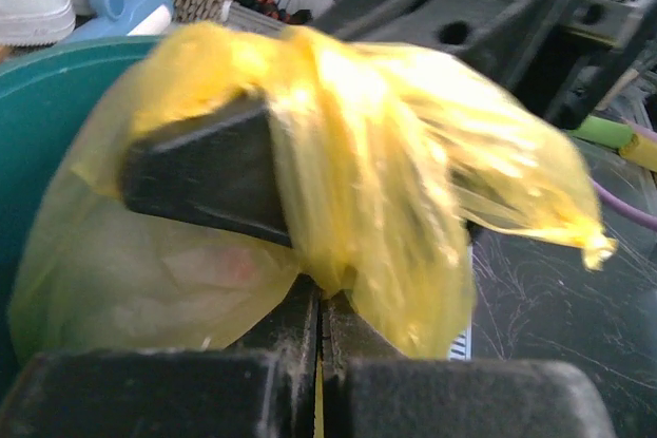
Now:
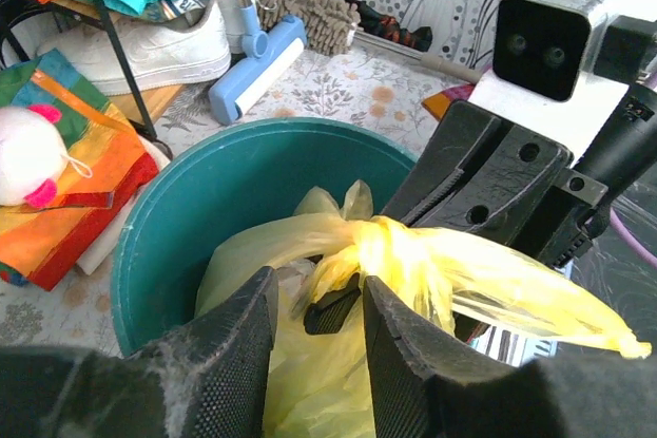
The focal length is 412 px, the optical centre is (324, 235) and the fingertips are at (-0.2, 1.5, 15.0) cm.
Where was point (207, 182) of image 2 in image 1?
[42, 124]
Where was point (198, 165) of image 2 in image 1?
[22, 94]
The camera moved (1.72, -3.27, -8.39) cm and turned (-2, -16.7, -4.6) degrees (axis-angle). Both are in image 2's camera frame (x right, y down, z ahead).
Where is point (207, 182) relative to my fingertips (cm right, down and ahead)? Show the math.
Same point in image 1: (42, 124)
Lens distortion: small
With the camera's turn undone = (42, 124) rotated by (2, 16.7, 4.6) degrees = (199, 109)
Shift in y = 109 - 182 = -73 px
Pixels from centre = 109 - 235 = -126 px
Depth = (focal length × move down - pixels from centre × move ahead) / shift = (412 × (-3.27) - (-126) × (-8.39)) / (-73) = (-1347.24 - 1057.14) / (-73) = -2404.38 / (-73) = 32.9 cm
Right of the camera = (x - centre x) × depth / focal length = (207 - 324) × 32.9 / 412 = -9.3 cm
Down from the camera = (y - centre y) × depth / focal length = (182 - 235) × 32.9 / 412 = -4.2 cm
Offset = (right, down, depth) - fingertips = (-9.3, -4.2, 32.9) - (-0.2, 1.5, 15.0) = (-9.1, -5.7, 17.9) cm
If I closed now, would that point be between the fingertips? no
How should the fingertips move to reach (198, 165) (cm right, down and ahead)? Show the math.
Same point in image 1: (22, 94)
Lens distortion: small
With the camera's turn undone = (22, 94) rotated by (2, 16.7, 4.6) degrees = (186, 83)
Shift in y = 83 - 165 = -82 px
Pixels from centre = 83 - 235 = -152 px
Depth = (focal length × move down - pixels from centre × move ahead) / shift = (412 × (-3.27) - (-152) × (-8.39)) / (-82) = (-1347.24 - 1275.28) / (-82) = -2622.52 / (-82) = 32.0 cm
Right of the camera = (x - centre x) × depth / focal length = (198 - 324) × 32.0 / 412 = -9.8 cm
Down from the camera = (y - centre y) × depth / focal length = (165 - 235) × 32.0 / 412 = -5.4 cm
Offset = (right, down, depth) - fingertips = (-9.8, -5.4, 32.0) - (-0.2, 1.5, 15.0) = (-9.6, -6.9, 17.0) cm
If I closed now, would that point be between the fingertips? no
